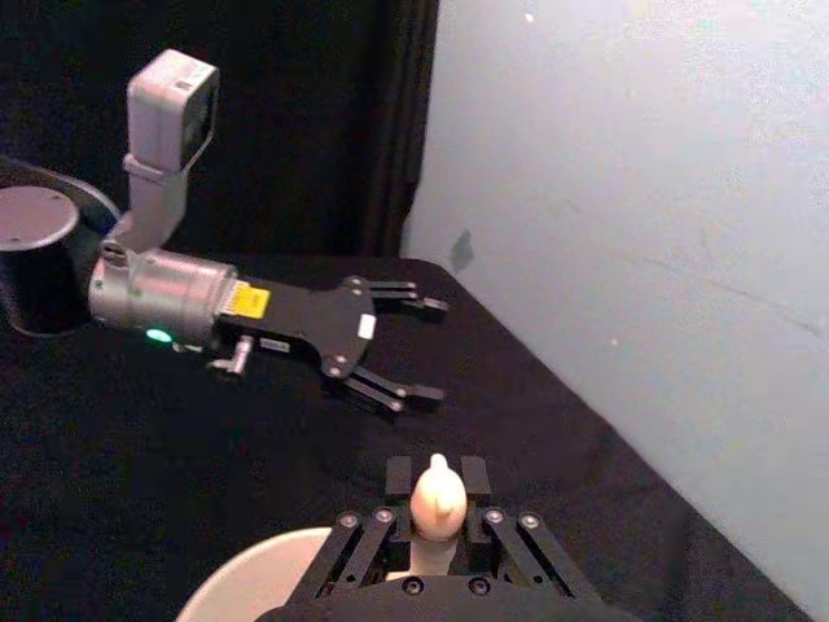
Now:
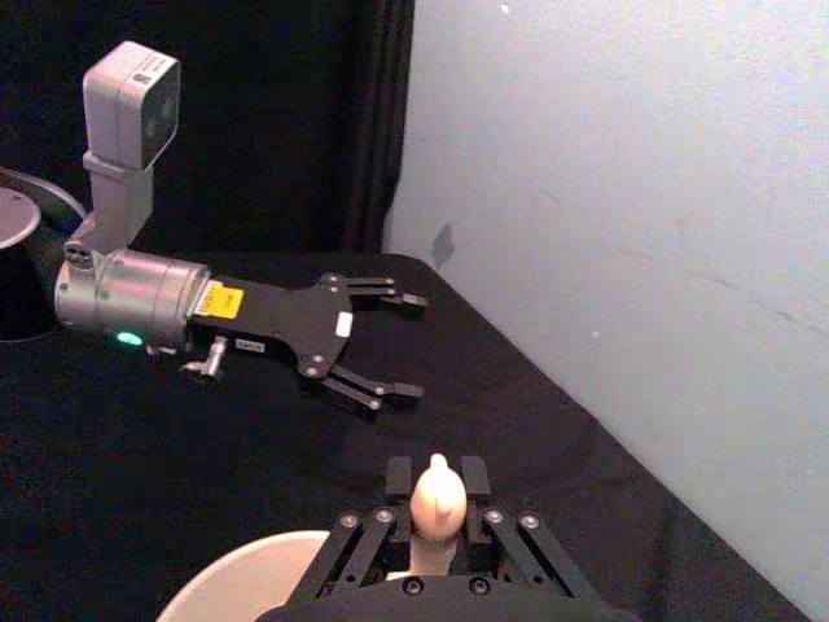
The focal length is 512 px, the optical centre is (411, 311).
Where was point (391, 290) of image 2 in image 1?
[413, 294]
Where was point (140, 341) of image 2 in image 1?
[169, 338]
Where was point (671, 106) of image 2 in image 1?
[695, 116]
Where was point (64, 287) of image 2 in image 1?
[98, 284]
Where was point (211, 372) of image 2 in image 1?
[237, 370]
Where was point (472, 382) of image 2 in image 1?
[489, 387]
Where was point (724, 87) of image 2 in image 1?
[750, 97]
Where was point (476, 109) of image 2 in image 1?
[498, 116]
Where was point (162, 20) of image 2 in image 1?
[192, 26]
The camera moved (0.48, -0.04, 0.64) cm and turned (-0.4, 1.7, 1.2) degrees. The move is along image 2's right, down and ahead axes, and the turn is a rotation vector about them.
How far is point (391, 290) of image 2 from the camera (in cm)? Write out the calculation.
Match in image 1: (413, 294)
Lens distortion: small
Corrected for the turn = (413, 294) rotated by (0.4, -1.7, -1.2) degrees = (397, 291)
Shift in x = 397 - 391 = 6 px, too small to triangulate
Depth ~ 36.5 cm
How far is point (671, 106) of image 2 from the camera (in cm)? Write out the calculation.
Match in image 1: (695, 116)
Lens distortion: small
Corrected for the turn = (695, 116) rotated by (0.4, -1.7, -1.2) degrees = (672, 109)
Shift in y = 109 - 106 = 3 px, too small to triangulate
Depth ~ 42.0 cm
